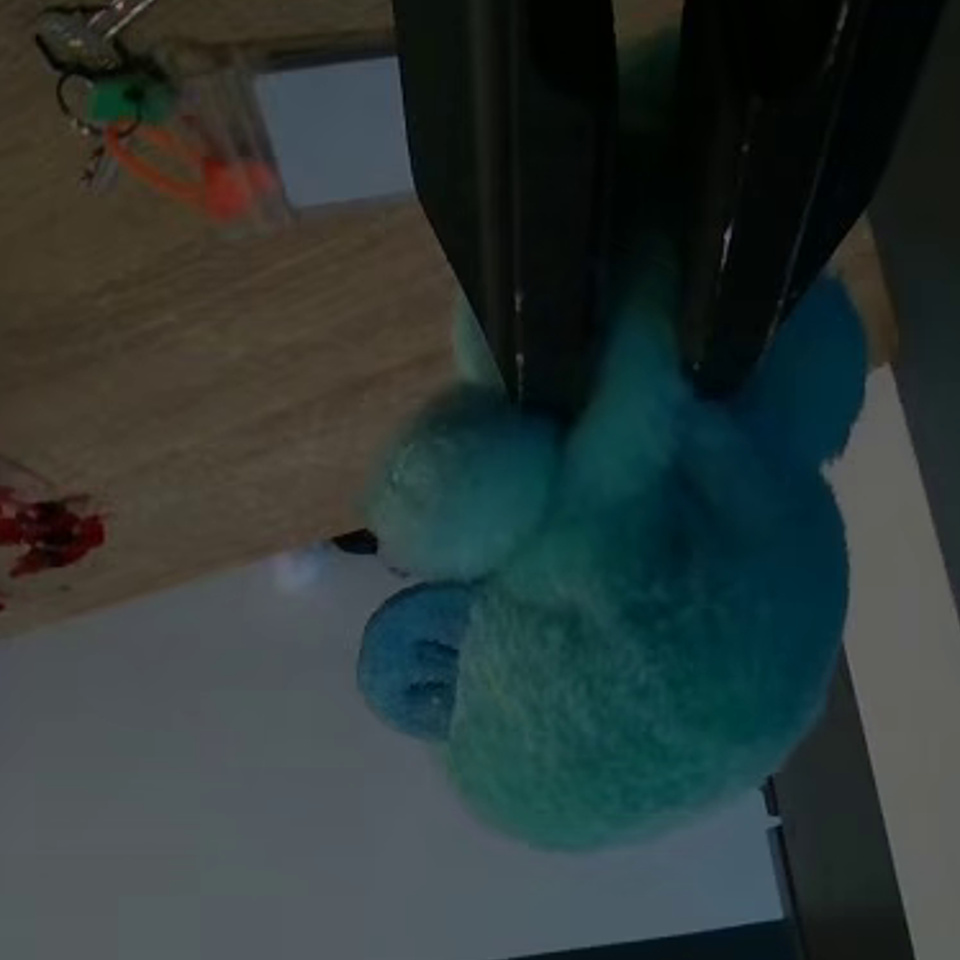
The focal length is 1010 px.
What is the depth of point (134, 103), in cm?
27.7
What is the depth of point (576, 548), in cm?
9.5
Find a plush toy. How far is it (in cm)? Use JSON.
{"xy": [612, 648], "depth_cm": 9.4}
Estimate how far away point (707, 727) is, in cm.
9.8
